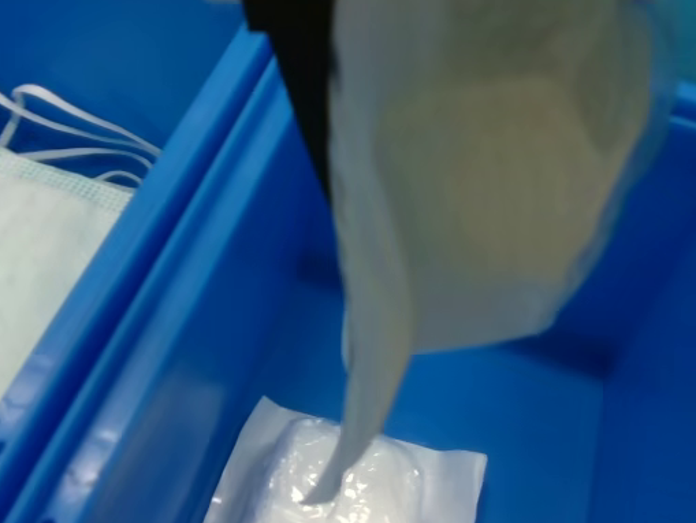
Point (624, 347) and point (201, 206): which is further from the camera? Answer: point (624, 347)
What's the camera depth reading for point (36, 144)? Answer: 0.345 m
I want to know how far point (208, 481) is from the camera. Answer: 0.271 m
Can you estimate how far point (36, 144) is from point (208, 481)? Answer: 0.160 m
I'm checking: point (650, 327) further than 0.12 m from the camera? Answer: yes
